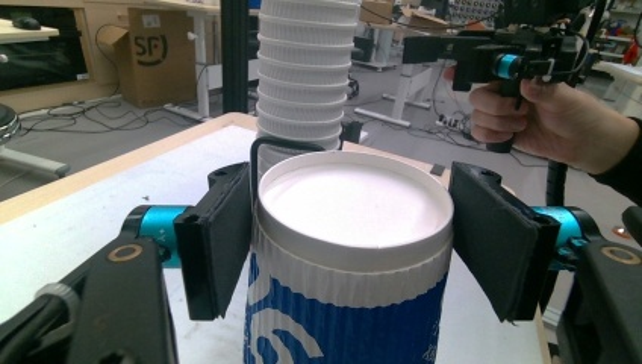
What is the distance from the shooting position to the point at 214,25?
2.128m

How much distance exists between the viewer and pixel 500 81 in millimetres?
298

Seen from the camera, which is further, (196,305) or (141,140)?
(141,140)

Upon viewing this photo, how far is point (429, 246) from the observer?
0.072 metres

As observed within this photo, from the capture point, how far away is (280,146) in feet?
0.890

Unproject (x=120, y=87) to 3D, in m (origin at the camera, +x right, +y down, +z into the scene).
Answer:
(-1.535, -0.721, 2.492)

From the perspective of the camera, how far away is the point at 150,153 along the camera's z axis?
501 millimetres

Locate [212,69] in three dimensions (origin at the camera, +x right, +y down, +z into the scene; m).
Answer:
(-0.710, -0.736, 2.143)

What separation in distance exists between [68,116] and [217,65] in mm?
1017

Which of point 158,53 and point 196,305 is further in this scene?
point 158,53

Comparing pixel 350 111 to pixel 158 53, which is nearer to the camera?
pixel 158 53

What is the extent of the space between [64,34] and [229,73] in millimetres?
1672

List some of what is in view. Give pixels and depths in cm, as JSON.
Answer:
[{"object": "cup", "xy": [349, 205], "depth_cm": 8.3}]

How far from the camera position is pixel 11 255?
299 mm

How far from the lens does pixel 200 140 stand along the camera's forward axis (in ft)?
1.835

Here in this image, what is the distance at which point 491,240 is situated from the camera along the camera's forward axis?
7.0cm

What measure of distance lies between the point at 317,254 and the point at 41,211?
41.9 centimetres

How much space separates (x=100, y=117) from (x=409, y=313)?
8.544 ft
